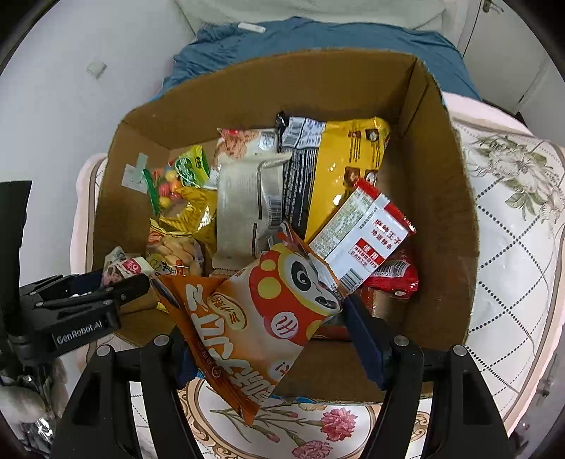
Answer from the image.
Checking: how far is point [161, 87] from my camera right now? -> 756 millimetres.
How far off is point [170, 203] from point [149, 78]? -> ~961 millimetres
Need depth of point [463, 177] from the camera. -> Around 95 millimetres.
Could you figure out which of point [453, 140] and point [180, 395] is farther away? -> That would be point [180, 395].
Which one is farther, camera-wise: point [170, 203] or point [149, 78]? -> Point [149, 78], by depth.
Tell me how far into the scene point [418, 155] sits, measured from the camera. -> Looks like 157 millimetres.
